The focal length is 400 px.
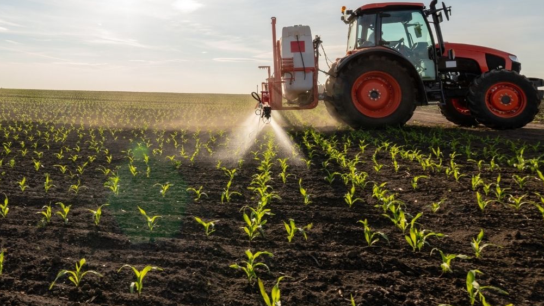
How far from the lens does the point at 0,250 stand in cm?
332

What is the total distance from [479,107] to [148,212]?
774 centimetres

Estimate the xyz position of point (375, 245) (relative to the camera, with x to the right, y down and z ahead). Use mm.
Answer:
(890, 795, 3514)

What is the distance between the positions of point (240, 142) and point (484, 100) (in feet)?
18.2

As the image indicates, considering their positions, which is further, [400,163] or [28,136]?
[28,136]

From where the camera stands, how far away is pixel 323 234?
148 inches

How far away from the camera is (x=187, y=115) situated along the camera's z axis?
755 inches

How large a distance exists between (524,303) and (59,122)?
50.6ft

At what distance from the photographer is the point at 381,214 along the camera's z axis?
4.19 m

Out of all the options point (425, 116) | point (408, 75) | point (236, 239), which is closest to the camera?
point (236, 239)

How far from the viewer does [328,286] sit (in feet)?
9.23

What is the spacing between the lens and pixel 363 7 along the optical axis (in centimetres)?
920

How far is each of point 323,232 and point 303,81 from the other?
6.33m

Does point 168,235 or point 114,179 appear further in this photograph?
point 114,179

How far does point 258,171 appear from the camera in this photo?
21.2 feet

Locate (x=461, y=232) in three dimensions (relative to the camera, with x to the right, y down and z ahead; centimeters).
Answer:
(174, 73, 377)

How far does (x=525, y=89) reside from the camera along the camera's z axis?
9.10 meters

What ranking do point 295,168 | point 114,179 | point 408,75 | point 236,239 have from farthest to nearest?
point 408,75 > point 295,168 > point 114,179 > point 236,239

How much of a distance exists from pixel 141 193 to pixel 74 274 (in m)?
2.43

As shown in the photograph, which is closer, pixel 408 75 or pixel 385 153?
pixel 385 153

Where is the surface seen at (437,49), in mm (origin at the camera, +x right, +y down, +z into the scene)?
(3783, -2384, 9361)

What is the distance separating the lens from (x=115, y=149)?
28.5ft

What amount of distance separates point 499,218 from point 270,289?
2.63 m
